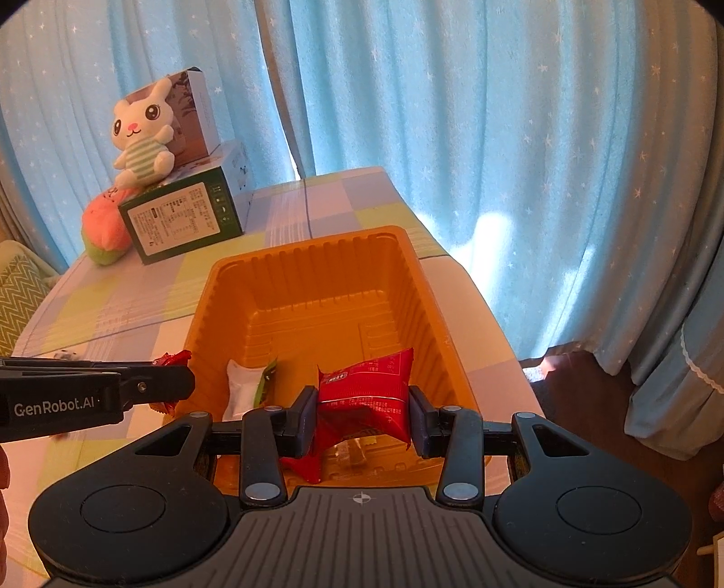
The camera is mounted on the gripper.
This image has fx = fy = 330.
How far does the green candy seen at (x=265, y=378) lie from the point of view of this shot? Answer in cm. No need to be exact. Roughly 28 centimeters.
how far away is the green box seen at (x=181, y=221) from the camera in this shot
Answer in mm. Roughly 490 millimeters.
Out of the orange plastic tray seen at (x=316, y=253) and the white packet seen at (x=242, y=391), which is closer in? The white packet.
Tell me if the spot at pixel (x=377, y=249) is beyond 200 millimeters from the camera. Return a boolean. True
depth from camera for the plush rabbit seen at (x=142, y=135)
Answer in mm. Roughly 415 millimeters.
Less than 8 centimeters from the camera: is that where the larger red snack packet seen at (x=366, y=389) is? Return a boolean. False
